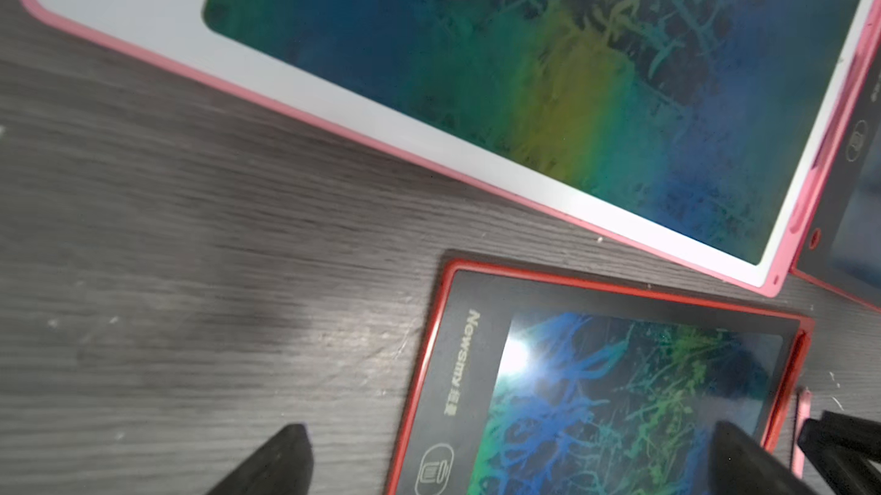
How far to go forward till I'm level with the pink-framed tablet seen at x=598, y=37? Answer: 8.8cm
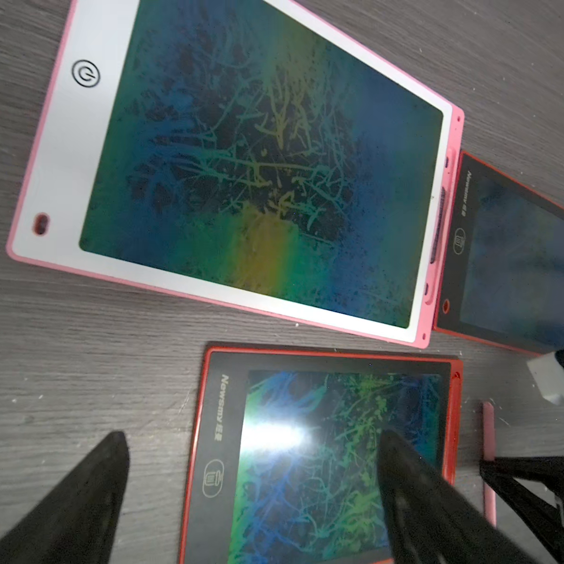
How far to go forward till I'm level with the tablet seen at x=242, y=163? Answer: 13.8cm
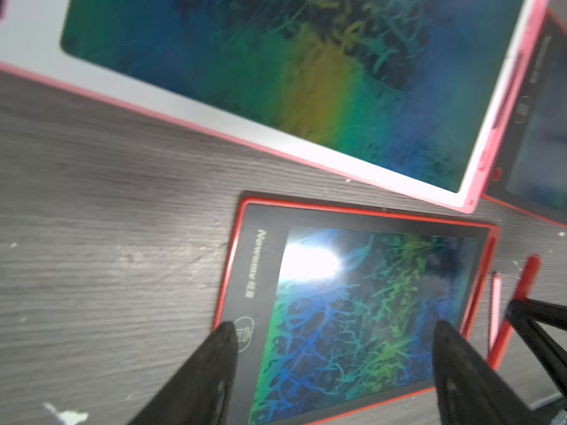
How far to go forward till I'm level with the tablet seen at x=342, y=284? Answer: 7.4cm
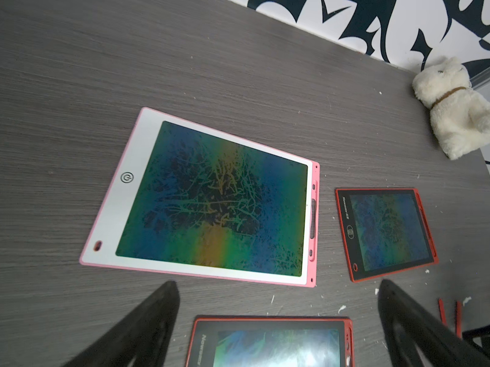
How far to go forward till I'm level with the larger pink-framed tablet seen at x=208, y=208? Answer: 16.8cm
